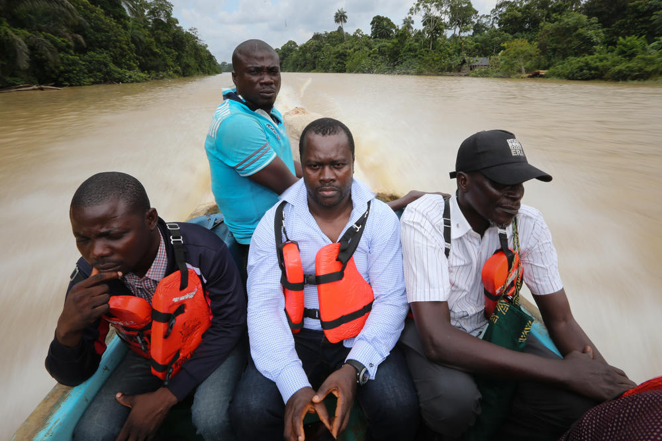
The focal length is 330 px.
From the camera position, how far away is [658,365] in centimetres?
208

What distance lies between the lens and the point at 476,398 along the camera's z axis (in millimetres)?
1250

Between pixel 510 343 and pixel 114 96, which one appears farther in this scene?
pixel 114 96

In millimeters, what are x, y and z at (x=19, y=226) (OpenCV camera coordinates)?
(-3882, 70, 4062)

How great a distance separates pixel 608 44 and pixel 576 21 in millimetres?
2135

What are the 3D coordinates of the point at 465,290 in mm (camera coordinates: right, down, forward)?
(588, 306, 1430)

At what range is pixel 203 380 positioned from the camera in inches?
53.6

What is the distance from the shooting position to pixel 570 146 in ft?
18.0

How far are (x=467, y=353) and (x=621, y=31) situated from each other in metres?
25.4

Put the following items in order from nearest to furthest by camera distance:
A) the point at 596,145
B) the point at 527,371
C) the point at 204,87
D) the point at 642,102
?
the point at 527,371 < the point at 596,145 < the point at 642,102 < the point at 204,87

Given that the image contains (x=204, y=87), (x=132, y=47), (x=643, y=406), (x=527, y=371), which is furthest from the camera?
(x=132, y=47)

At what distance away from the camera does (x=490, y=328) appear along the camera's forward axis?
53.6 inches

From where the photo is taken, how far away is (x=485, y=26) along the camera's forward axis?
41.1 m

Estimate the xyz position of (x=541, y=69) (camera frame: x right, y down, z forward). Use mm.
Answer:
(12957, -9295, 20031)

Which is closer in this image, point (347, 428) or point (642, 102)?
point (347, 428)

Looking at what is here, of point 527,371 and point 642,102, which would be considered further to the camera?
point 642,102

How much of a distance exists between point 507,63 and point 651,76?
1025 cm

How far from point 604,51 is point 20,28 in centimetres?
2882

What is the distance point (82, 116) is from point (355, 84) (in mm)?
14208

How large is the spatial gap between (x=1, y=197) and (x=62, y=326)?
517cm

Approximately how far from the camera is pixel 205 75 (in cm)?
4622

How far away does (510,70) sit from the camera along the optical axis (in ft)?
69.7

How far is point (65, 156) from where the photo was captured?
20.0ft
